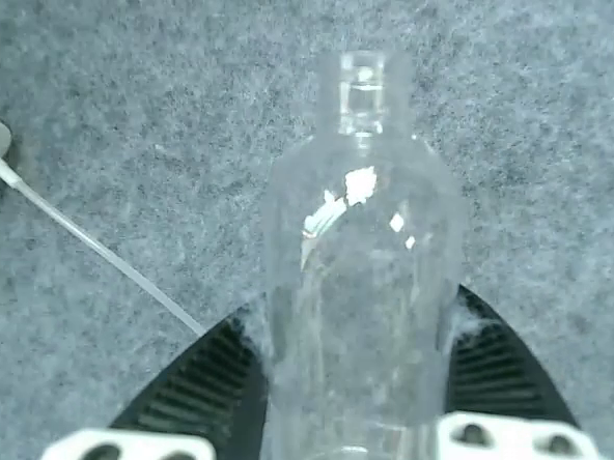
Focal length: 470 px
Straight-line distance, the point at <50, 263> to the grey felt at <565, 139>: 18 cm.
The vector from the point at <596, 22> to the point at <266, 141> has a length of 11 cm.
From where the picture was taken, the point at <266, 141> is about 16 cm away.
Out of the point at <596, 22> and the point at <72, 408>, the one further from the camera is the point at <72, 408>.
The camera is separated from the grey felt at <565, 139> by 15 cm.
The distance between the lens and the point at <50, 263> is 17 cm.
The depth of the point at <183, 231> is 16 cm.
